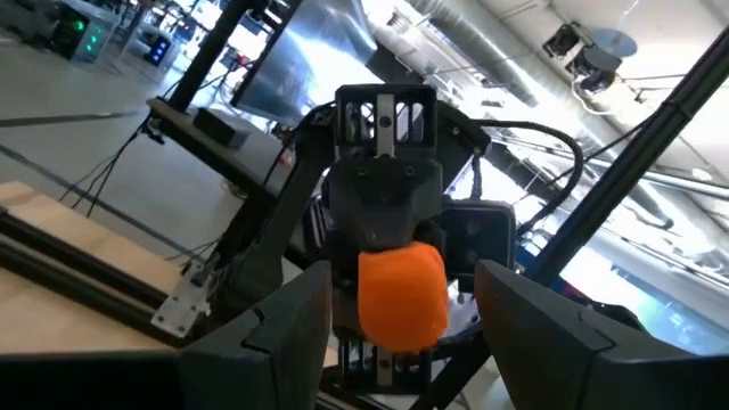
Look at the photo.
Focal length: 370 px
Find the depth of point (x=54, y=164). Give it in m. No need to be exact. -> Somewhere near 2.21 m.
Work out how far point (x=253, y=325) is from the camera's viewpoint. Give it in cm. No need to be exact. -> Its depth is about 7 cm.
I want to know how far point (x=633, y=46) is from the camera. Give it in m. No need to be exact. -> The depth is 2.10 m.
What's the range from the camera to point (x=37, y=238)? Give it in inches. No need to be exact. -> The depth is 20 in.
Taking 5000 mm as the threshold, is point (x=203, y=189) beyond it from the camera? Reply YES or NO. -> NO.
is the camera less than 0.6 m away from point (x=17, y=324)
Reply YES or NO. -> YES.
